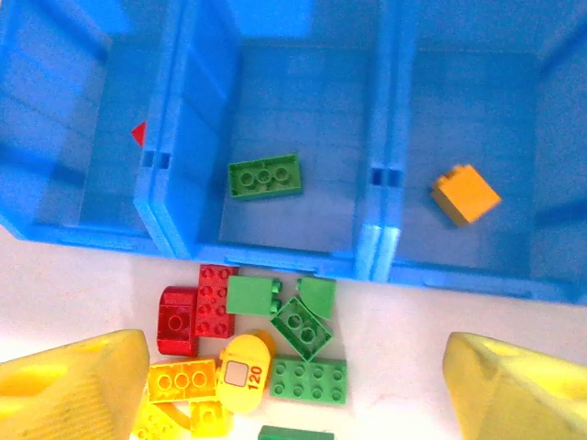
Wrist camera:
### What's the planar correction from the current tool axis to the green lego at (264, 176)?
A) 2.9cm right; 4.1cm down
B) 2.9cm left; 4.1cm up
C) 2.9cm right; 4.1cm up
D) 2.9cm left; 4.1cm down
D)

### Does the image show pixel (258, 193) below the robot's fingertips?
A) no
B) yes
A)

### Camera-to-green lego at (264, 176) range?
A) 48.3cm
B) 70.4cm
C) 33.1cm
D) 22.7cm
C)

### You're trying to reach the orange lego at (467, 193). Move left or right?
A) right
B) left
A)

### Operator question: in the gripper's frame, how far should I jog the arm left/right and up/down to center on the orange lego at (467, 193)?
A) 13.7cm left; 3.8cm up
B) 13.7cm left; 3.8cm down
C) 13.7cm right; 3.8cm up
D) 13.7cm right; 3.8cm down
D)

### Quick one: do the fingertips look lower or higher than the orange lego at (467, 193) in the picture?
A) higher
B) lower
B)

